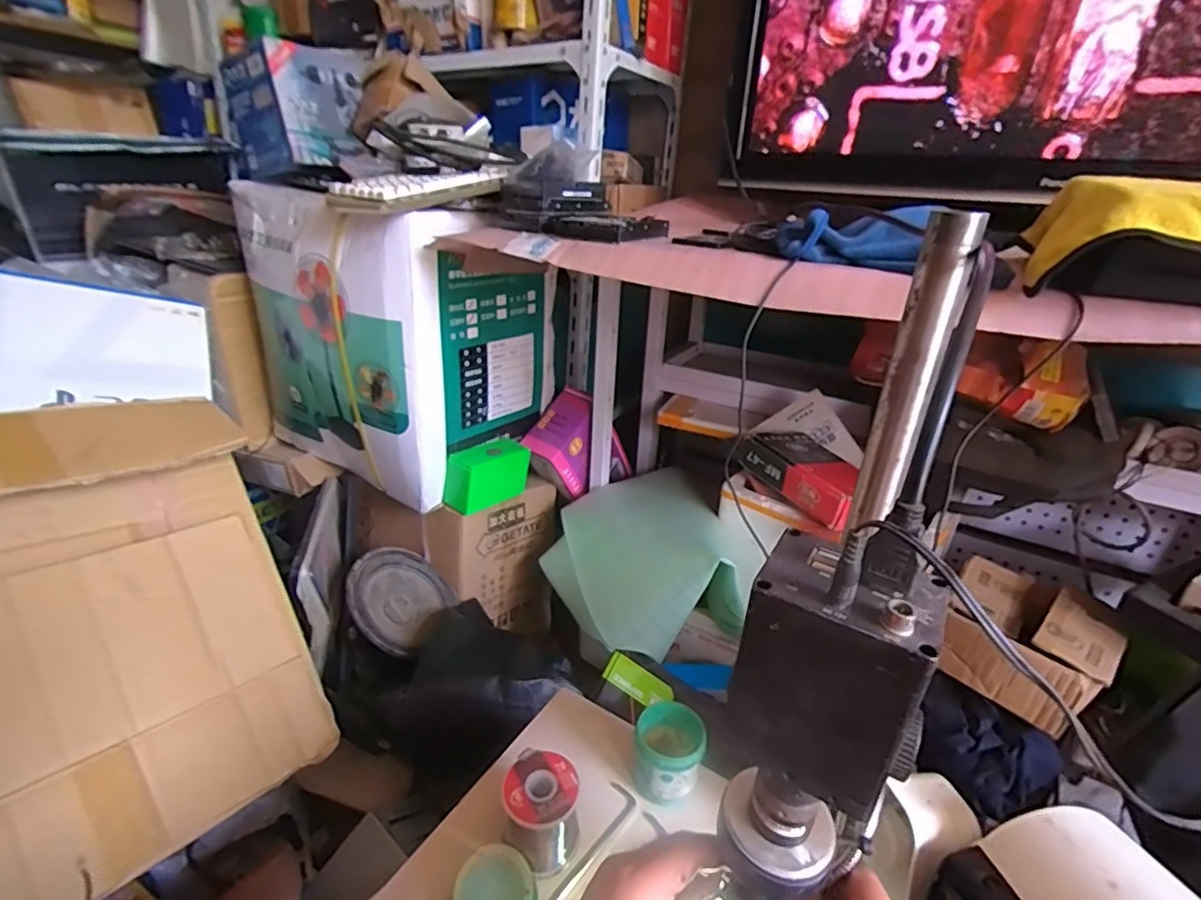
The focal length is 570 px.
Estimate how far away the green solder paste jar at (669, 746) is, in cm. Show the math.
Endpoints: (669, 701), (669, 805)
Actual span ≈ 9.6 cm
Apparent span = 805 - 701 = 104 px
Depth = focal length × actual span / apparent span = 570 × 9.6 / 104 = 52.6 cm
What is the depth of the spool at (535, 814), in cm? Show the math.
Endpoints: (542, 749), (540, 878)
Actual span ≈ 10.8 cm
Apparent span = √((542 - 540)² + (878 - 749)²) = 129 px
Depth = focal length × actual span / apparent span = 570 × 10.8 / 129 = 47.7 cm
